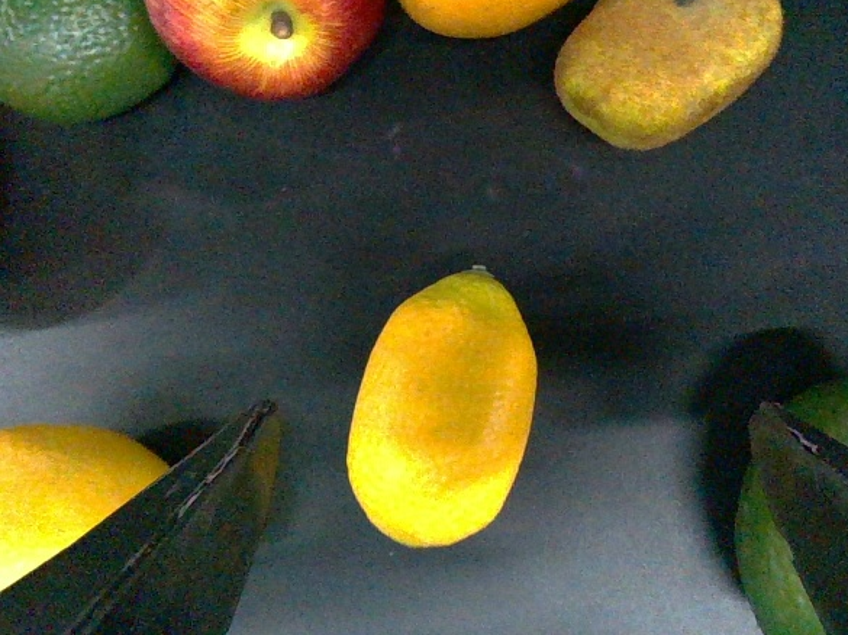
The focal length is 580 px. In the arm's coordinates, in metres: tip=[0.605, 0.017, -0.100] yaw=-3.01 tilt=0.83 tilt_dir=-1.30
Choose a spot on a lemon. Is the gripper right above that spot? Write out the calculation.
Lemon: at (444, 405)
Spot straight below the gripper: (523, 441)
Error right in the picture: about -0.020 m
Error up in the picture: about 0.009 m
Picture right, in the arm's axes = (cos(yaw), sin(yaw)) = (cos(-3.01), sin(-3.01)) = (-0.991, -0.131)
Picture up, in the arm's axes = (-sin(yaw), cos(yaw)) = (0.131, -0.991)
Move = error right * picture right + error up * picture up = -0.020 * (-0.991, -0.131) + 0.009 * (0.131, -0.991) = (0.021, -0.006) m
Target = tip + move = (0.605, 0.017) + (0.021, -0.006) = (0.626, 0.011) m
Length of the move = sqrt(0.021^2 + (-0.006)^2) = 0.022 m
Lined up (within 0.02 m)? 0.022 >= 0.02, so no
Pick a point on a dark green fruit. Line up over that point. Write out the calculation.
Dark green fruit: at (81, 26)
Spot straight below the gripper: (523, 441)
Error right in the picture: about -0.150 m
Error up in the picture: about 0.137 m
Picture right, in the arm's axes = (cos(yaw), sin(yaw)) = (cos(-3.01), sin(-3.01)) = (-0.991, -0.131)
Picture up, in the arm's axes = (-sin(yaw), cos(yaw)) = (0.131, -0.991)
Move = error right * picture right + error up * picture up = -0.150 * (-0.991, -0.131) + 0.137 * (0.131, -0.991) = (0.167, -0.116) m
Target = tip + move = (0.605, 0.017) + (0.167, -0.116) = (0.772, -0.099) m
Length of the move = sqrt(0.167^2 + (-0.116)^2) = 0.203 m
Lined up already (within 0.02 m)? 0.203 >= 0.02, so no
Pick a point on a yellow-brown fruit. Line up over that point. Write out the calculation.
Yellow-brown fruit: at (666, 39)
Spot straight below the gripper: (523, 441)
Error right in the picture: about 0.046 m
Error up in the picture: about 0.118 m
Picture right, in the arm's axes = (cos(yaw), sin(yaw)) = (cos(-3.01), sin(-3.01)) = (-0.991, -0.131)
Picture up, in the arm's axes = (-sin(yaw), cos(yaw)) = (0.131, -0.991)
Move = error right * picture right + error up * picture up = 0.046 * (-0.991, -0.131) + 0.118 * (0.131, -0.991) = (-0.030, -0.123) m
Target = tip + move = (0.605, 0.017) + (-0.030, -0.123) = (0.575, -0.106) m
Length of the move = sqrt((-0.030)^2 + (-0.123)^2) = 0.127 m
Lined up already (within 0.02 m)? 0.127 >= 0.02, so no
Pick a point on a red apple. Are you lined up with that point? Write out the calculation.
Red apple: at (264, 12)
Spot straight below the gripper: (523, 441)
Error right in the picture: about -0.077 m
Error up in the picture: about 0.126 m
Picture right, in the arm's axes = (cos(yaw), sin(yaw)) = (cos(-3.01), sin(-3.01)) = (-0.991, -0.131)
Picture up, in the arm's axes = (-sin(yaw), cos(yaw)) = (0.131, -0.991)
Move = error right * picture right + error up * picture up = -0.077 * (-0.991, -0.131) + 0.126 * (0.131, -0.991) = (0.093, -0.115) m
Target = tip + move = (0.605, 0.017) + (0.093, -0.115) = (0.698, -0.098) m
Length of the move = sqrt(0.093^2 + (-0.115)^2) = 0.148 m
Lined up (within 0.02 m)? 0.148 >= 0.02, so no
